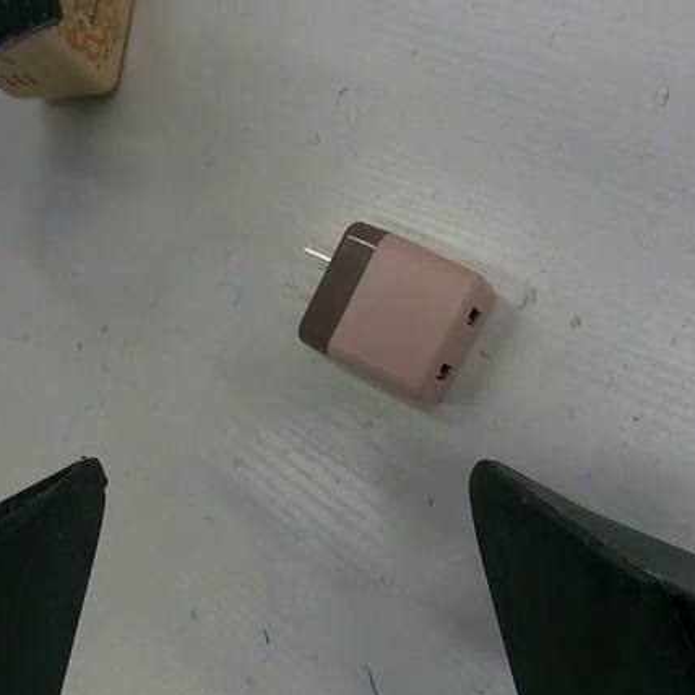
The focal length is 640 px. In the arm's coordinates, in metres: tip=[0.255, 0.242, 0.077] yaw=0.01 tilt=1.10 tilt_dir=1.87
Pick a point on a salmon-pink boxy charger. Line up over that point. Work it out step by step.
Salmon-pink boxy charger: pixel (397, 312)
Where the gripper would land: (387, 482)
Gap right in the picture ≈ 0.014 m
Gap up in the picture ≈ 0.047 m
Picture right, in the arm's axes = (cos(yaw), sin(yaw)) = (cos(0.01), sin(0.01)) = (1.000, 0.010)
Picture up, in the arm's axes = (-sin(yaw), cos(yaw)) = (-0.010, 1.000)
Move = gap right × picture right + gap up × picture up = 0.014 × (1.000, 0.010) + 0.047 × (-0.010, 1.000) = (0.014, 0.047) m
Target = tip + move = (0.255, 0.242) + (0.014, 0.047) = (0.269, 0.289) m
Distance to move = √(0.014² + 0.047²) = 0.049 m
Lined up already (within 0.02 m)? 0.049 ≥ 0.02, so no
